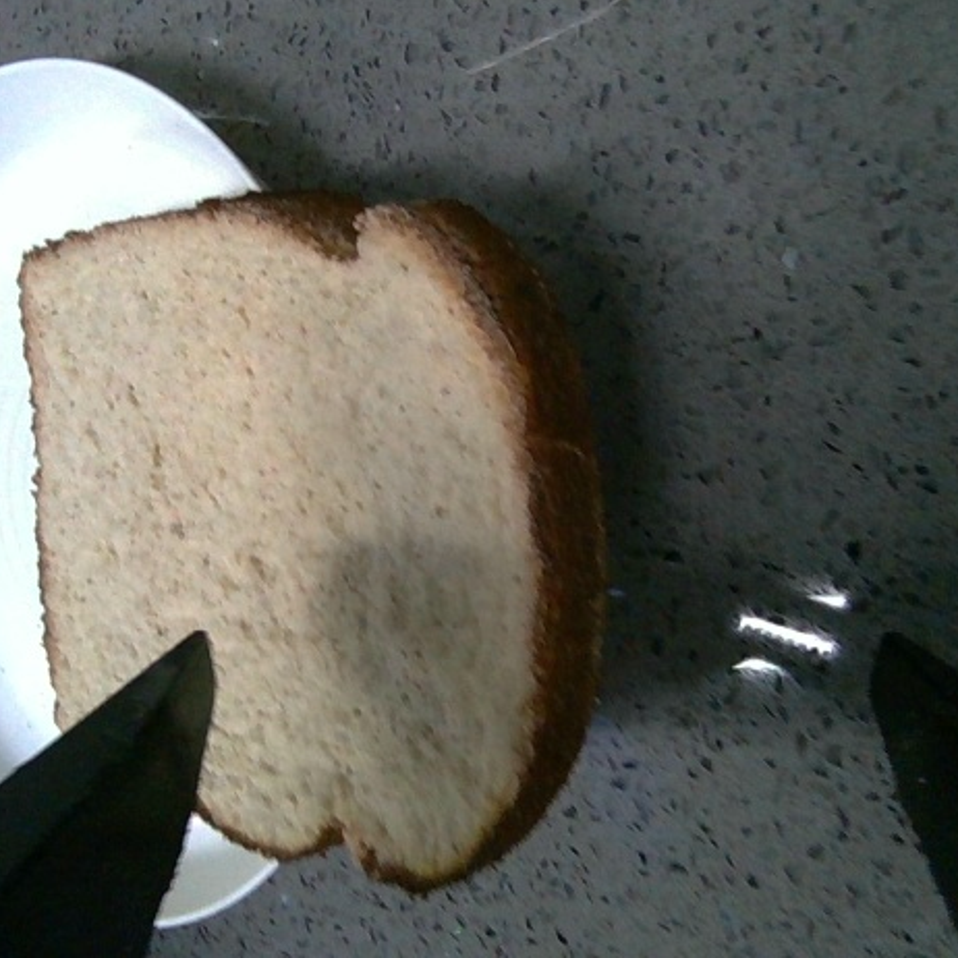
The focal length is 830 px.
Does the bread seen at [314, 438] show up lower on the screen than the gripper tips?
no
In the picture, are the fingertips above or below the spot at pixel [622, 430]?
below
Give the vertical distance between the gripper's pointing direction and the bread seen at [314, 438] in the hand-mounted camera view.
up: 0.6 inches
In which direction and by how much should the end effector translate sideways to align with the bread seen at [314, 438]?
left: 1.1 inches
